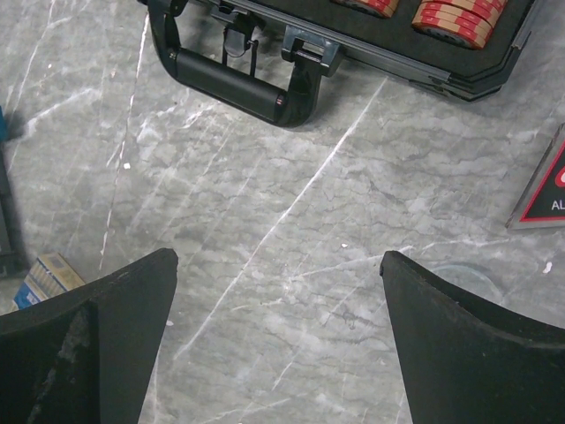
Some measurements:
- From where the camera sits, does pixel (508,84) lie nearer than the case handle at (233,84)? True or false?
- True.
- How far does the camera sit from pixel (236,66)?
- 297 mm.
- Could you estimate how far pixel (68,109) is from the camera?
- 358 mm.
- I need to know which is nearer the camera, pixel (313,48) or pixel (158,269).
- Pixel (158,269).
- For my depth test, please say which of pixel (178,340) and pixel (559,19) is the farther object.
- Pixel (178,340).
